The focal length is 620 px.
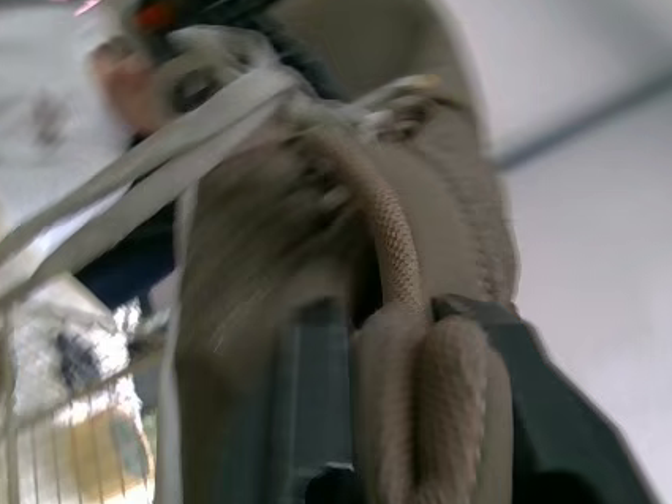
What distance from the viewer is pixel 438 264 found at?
0.100 m

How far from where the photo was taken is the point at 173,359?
0.104m

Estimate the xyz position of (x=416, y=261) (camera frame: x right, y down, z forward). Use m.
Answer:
(0.012, 0.002, 0.095)

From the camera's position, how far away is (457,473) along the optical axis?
0.061 m

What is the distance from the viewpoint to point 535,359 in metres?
0.072

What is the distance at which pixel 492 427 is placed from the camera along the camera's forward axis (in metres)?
0.063

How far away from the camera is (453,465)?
61mm

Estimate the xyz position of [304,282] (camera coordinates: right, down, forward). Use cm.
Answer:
(-0.5, 0.5, 10.5)

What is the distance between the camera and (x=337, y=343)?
0.244ft

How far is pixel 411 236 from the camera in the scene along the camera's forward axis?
0.327ft

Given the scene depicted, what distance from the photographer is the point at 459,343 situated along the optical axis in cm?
6.9

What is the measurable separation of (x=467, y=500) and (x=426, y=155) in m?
0.088

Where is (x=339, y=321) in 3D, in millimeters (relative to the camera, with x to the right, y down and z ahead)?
(0, 9, 82)
